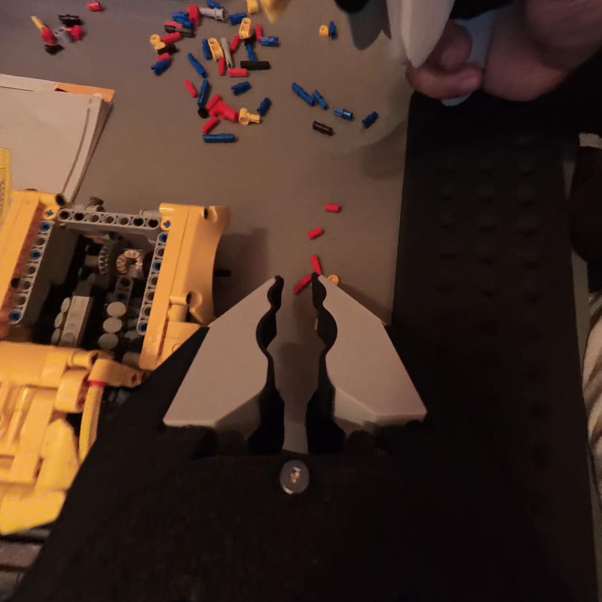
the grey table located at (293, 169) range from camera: 196 mm
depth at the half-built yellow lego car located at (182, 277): 127 mm
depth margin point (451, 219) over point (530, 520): 41 mm
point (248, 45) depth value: 215 mm
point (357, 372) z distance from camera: 77 mm
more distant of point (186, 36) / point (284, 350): point (186, 36)
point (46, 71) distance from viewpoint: 212 mm
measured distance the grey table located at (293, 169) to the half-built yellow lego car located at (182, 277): 126 mm
